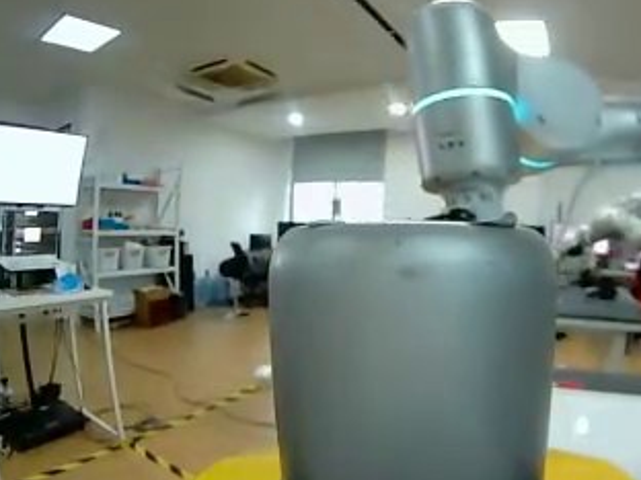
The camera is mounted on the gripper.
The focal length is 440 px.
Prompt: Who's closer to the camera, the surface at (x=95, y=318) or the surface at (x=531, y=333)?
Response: The surface at (x=531, y=333)

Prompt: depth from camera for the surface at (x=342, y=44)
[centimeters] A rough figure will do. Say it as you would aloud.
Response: Three hundred forty-one centimetres

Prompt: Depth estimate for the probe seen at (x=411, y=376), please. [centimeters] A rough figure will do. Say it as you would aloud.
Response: Seven centimetres

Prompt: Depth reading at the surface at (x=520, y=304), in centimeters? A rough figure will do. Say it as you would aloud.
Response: Seven centimetres

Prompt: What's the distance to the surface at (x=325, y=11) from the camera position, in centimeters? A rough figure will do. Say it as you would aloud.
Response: Two hundred eighty-seven centimetres

